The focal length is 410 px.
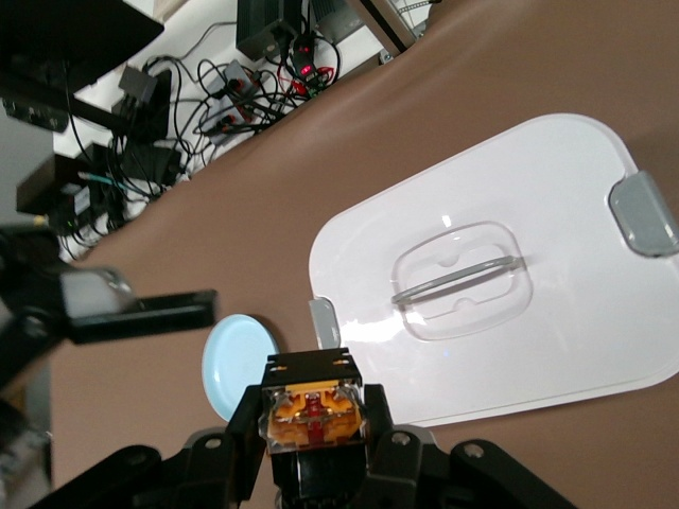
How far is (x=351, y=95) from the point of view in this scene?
0.658m

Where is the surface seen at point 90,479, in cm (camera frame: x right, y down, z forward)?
(-6.1, 5.4, 9.9)

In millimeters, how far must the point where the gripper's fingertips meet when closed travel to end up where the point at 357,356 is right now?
264

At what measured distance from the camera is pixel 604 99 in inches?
18.51

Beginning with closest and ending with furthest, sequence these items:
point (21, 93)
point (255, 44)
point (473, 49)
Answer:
point (473, 49)
point (255, 44)
point (21, 93)

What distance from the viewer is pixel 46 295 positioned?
0.598 ft

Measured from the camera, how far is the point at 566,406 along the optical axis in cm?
44.9

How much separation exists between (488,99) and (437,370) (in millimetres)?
372

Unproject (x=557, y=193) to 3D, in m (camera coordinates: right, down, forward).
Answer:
(0.180, -0.053, 0.342)

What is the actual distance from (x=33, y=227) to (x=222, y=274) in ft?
1.868

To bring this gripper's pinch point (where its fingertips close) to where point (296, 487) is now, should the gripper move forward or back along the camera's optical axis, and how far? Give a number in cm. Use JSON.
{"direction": "back", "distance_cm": 3.8}

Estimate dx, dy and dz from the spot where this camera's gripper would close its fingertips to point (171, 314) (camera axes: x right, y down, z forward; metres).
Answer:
(-0.074, -0.031, 0.040)

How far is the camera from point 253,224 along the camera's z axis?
749 millimetres

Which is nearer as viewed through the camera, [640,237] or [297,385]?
[297,385]

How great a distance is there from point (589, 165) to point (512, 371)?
180 mm

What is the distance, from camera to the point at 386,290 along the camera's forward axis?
1.363 ft

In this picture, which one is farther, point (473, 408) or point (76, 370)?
point (76, 370)

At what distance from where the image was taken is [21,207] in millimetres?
1048

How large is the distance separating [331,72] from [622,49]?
418mm

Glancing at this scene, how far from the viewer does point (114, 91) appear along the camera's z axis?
1061 mm

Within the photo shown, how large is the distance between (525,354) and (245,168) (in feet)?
1.984

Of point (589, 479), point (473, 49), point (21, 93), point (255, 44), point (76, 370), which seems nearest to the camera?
point (589, 479)

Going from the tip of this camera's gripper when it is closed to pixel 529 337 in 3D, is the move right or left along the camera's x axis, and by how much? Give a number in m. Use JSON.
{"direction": "right", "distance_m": 0.166}

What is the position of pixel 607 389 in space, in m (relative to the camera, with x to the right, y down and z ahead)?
(0.201, 0.101, 0.309)

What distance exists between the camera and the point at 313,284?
0.464 m

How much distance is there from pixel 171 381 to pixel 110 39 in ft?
2.213

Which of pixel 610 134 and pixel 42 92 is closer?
pixel 610 134
